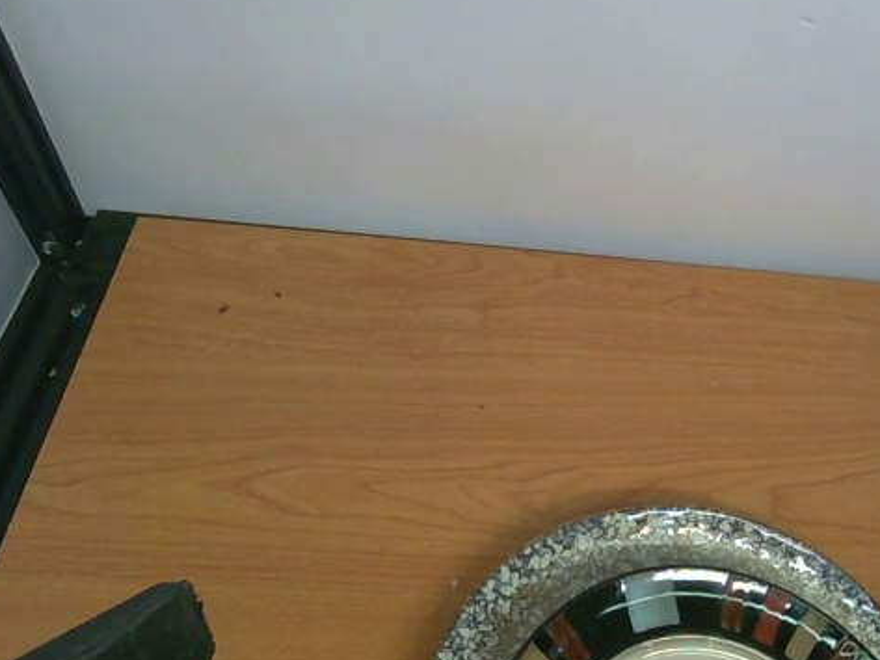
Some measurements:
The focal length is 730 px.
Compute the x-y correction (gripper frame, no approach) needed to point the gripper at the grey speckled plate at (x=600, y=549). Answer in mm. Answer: 29 millimetres right / 182 millimetres down.
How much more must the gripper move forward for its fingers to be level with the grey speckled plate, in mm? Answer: 239 millimetres.
